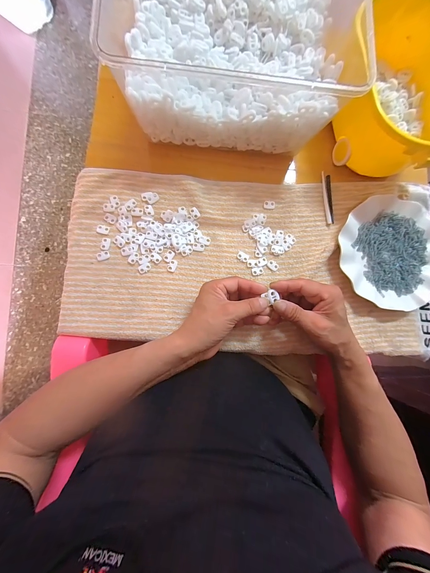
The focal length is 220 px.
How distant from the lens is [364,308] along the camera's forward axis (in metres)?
0.353

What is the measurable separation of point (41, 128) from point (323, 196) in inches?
43.82

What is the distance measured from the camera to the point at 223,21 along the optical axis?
302 mm

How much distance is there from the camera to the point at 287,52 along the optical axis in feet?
1.019

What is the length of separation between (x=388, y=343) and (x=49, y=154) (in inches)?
48.50

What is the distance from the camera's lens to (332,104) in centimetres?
27.3

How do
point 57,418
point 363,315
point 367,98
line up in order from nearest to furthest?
point 57,418 < point 367,98 < point 363,315

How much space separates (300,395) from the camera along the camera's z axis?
37.1 centimetres

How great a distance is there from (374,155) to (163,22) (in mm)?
353

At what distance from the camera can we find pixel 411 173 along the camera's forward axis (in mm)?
402

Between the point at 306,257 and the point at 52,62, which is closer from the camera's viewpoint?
the point at 306,257

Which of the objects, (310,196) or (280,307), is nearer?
(280,307)

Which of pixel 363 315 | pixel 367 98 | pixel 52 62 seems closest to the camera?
pixel 367 98

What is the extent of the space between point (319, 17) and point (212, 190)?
0.873 ft

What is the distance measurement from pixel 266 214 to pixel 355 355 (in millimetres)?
249

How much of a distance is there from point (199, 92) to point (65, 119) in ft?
3.061

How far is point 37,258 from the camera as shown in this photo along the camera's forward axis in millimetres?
803

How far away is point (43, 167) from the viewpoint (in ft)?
2.771

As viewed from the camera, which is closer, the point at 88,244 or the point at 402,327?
the point at 88,244

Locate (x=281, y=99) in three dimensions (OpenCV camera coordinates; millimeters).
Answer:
(87, -245, 284)

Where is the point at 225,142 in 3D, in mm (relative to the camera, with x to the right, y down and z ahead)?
(17, -225, 337)

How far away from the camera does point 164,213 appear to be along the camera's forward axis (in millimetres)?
341

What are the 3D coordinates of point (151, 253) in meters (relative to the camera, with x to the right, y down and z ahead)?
(-0.098, -0.051, 0.336)
